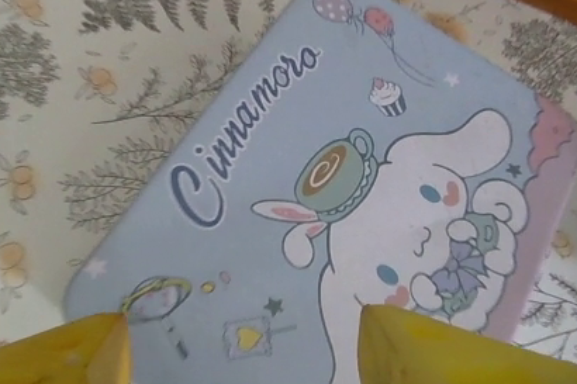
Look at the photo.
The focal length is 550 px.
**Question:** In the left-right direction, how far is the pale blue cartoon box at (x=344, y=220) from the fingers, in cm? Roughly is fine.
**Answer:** right 4 cm

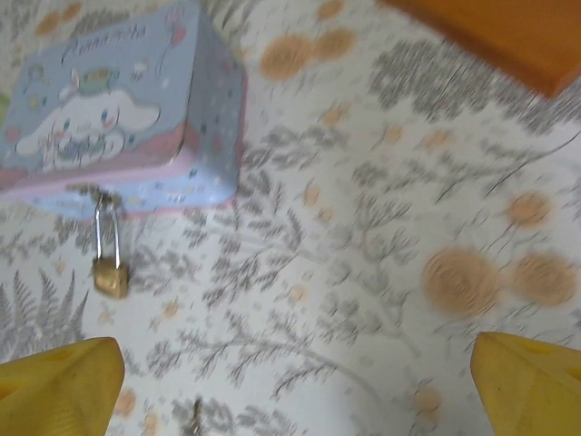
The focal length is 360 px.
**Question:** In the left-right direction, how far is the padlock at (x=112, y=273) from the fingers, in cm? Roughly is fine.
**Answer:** left 13 cm

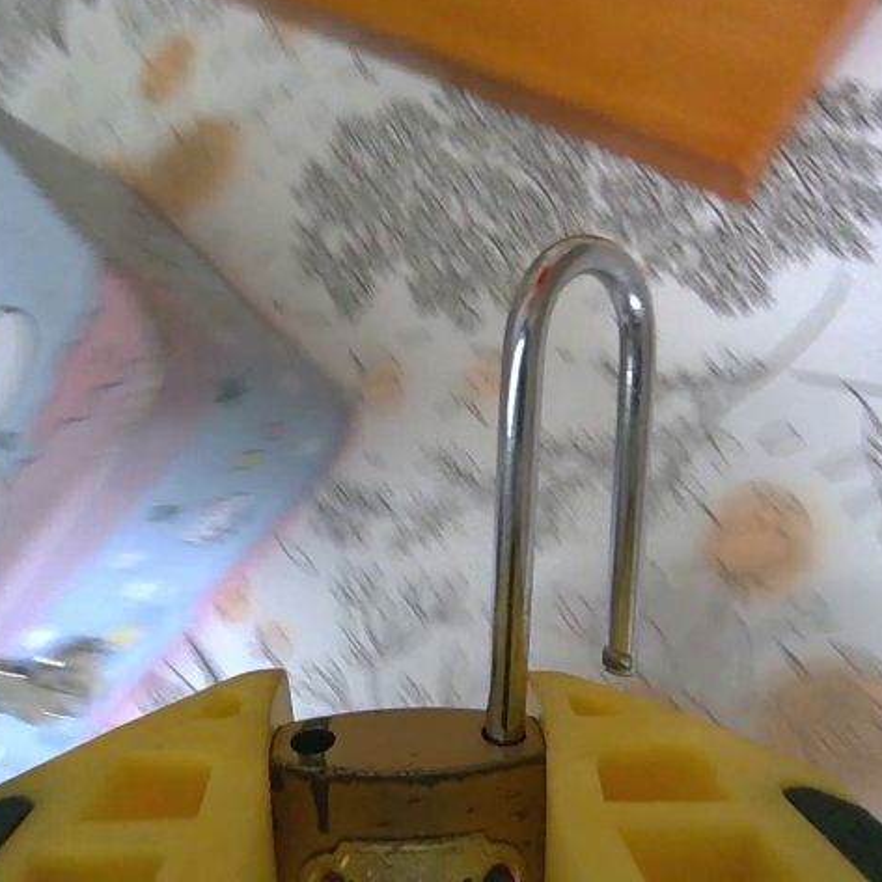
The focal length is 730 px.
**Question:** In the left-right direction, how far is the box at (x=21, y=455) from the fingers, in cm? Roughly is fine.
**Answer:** left 7 cm

